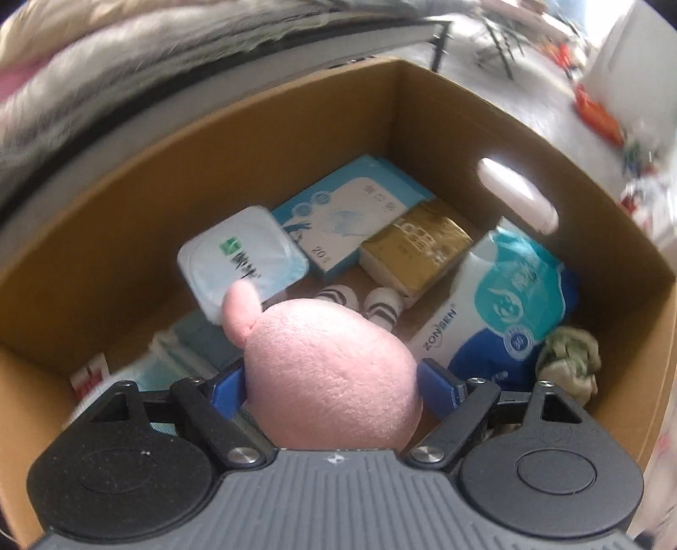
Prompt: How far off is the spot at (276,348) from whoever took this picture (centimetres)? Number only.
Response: 11

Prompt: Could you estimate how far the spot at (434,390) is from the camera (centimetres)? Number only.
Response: 10

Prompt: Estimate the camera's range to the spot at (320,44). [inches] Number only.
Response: 23

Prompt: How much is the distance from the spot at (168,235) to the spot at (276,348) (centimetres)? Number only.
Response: 12

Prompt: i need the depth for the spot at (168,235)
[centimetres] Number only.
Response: 18

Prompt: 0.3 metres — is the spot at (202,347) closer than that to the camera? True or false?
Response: true

